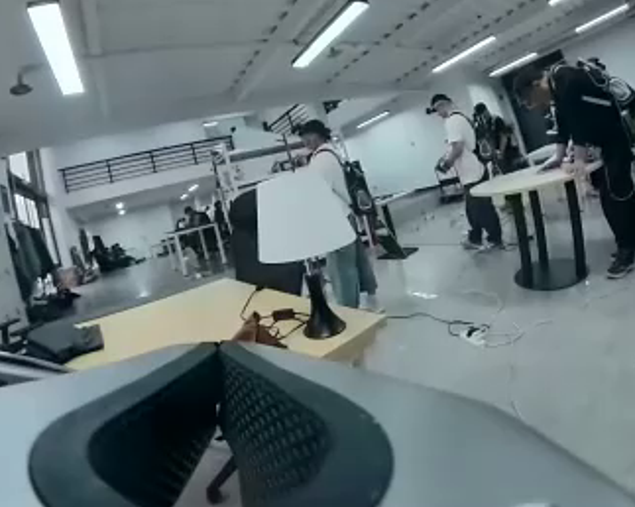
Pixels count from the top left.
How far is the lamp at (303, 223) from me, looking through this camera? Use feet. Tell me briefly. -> Close to 1.9 ft.
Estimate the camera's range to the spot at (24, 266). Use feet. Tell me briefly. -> About 8.9 ft from the camera.
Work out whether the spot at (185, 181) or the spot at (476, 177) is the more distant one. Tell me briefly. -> The spot at (185, 181) is further.
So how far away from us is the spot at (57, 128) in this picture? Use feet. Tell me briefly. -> 8.5 ft, roughly.
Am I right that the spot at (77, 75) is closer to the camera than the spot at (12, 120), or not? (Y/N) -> Y
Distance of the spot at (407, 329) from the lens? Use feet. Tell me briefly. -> Its depth is about 7.0 ft.
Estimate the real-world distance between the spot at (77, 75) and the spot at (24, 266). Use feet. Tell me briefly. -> That's roughly 9.3 ft.
